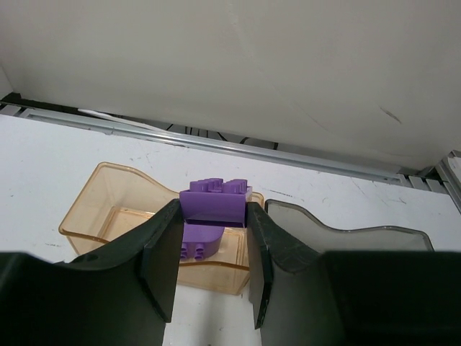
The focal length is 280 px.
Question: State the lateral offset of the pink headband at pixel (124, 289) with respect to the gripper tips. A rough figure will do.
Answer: I don't see any pink headband in this image.

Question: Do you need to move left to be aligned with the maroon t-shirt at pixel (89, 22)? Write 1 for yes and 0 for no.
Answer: The camera can't see the maroon t-shirt from here.

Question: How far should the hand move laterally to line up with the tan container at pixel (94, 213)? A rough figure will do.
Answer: Just about 12 centimeters left.

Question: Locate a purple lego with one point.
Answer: (214, 202)

